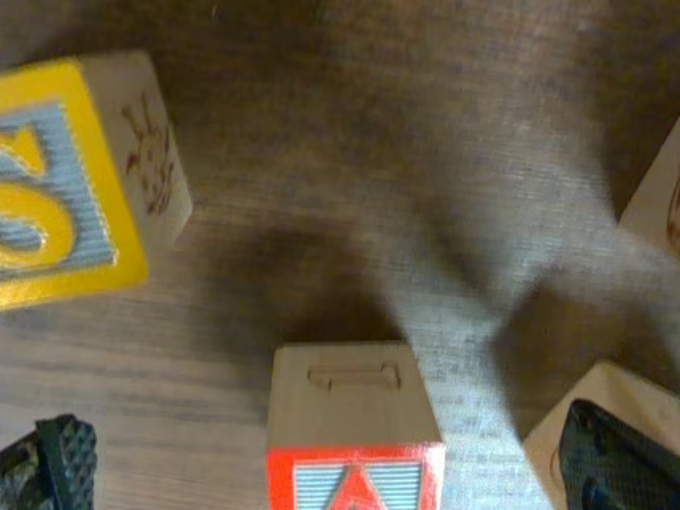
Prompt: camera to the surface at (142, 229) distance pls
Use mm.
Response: 70 millimeters.

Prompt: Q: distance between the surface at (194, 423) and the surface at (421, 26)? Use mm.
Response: 97 millimeters.

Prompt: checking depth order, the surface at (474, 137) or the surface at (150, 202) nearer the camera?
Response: The surface at (150, 202).

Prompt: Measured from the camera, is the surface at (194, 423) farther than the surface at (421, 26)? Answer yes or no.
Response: Yes.

